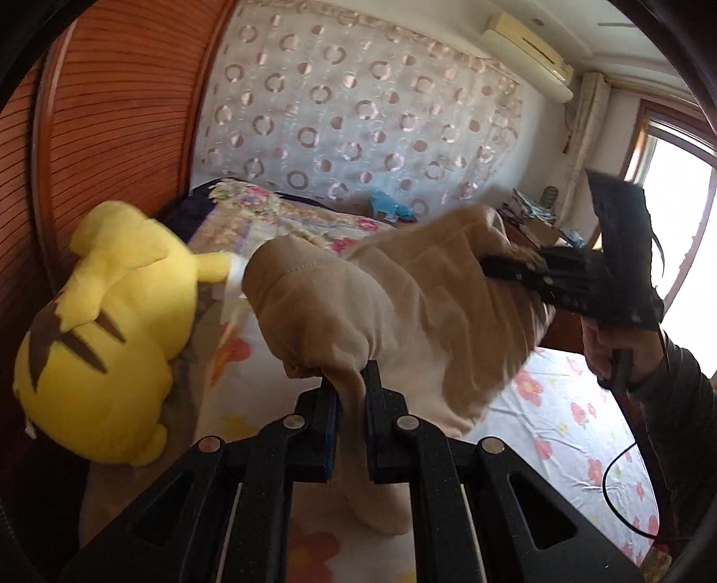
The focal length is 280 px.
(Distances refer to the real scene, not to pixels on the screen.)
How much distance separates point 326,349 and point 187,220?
32.75 inches

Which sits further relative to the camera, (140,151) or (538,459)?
(140,151)

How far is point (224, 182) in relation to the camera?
1.017 meters

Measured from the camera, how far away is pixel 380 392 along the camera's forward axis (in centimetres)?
9.7

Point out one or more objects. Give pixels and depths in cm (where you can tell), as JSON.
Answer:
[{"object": "yellow plush toy", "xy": [107, 341]}, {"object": "flowered sheet", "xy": [574, 416], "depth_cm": 26.7}, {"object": "beige garment", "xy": [402, 315]}]

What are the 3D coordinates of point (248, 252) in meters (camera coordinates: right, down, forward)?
(-0.291, -0.141, 0.735)

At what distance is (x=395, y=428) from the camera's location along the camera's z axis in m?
0.076

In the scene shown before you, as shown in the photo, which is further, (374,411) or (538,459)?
(538,459)

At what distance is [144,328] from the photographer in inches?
11.89

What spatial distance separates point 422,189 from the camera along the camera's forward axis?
1.822m

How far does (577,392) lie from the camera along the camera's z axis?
31.6 centimetres

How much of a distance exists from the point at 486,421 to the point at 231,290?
0.443 metres

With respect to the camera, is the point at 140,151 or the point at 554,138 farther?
the point at 554,138

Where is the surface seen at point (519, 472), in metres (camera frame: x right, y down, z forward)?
(0.044, 0.045, 0.053)

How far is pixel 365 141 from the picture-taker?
161.1 cm

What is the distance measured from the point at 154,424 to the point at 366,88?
192.2cm

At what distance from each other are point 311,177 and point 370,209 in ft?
1.512

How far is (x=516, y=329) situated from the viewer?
0.215 metres
